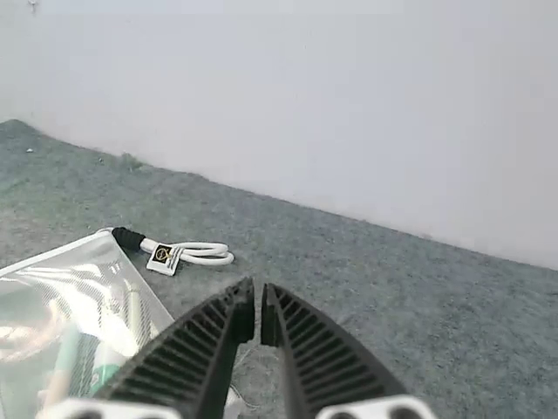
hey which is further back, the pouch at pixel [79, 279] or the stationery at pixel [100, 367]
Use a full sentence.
As for the pouch at pixel [79, 279] and the stationery at pixel [100, 367], the farther away is the pouch.

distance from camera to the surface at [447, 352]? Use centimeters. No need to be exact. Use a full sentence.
The distance between the camera and the surface at [447, 352] comes out to 30 cm.

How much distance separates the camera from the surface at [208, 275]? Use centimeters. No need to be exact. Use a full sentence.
The surface at [208, 275] sits 35 cm from the camera.

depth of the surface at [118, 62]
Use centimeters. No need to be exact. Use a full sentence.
The camera is separated from the surface at [118, 62] by 53 cm.

